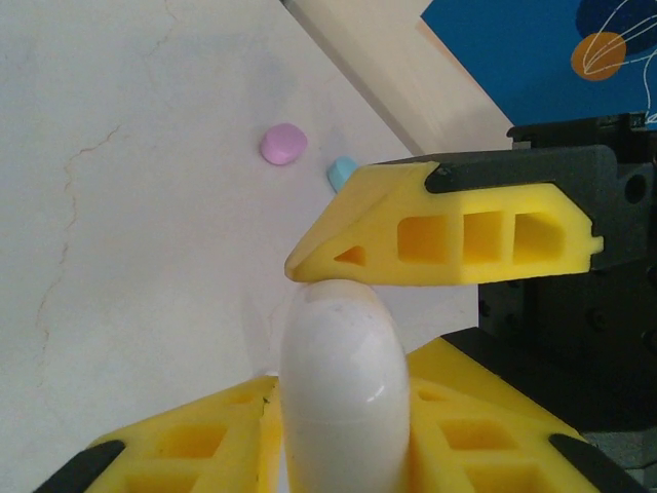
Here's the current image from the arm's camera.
[INFO] camera-to-white charging case at (339, 329) distance: 6 cm.
[INFO] the spot at pixel (243, 182) z-depth: 42 cm.
[INFO] the pink case at (284, 144) distance from viewpoint: 45 cm.
[INFO] Euclidean the white charging case at (339, 329)–the spot at pixel (128, 231): 31 cm.
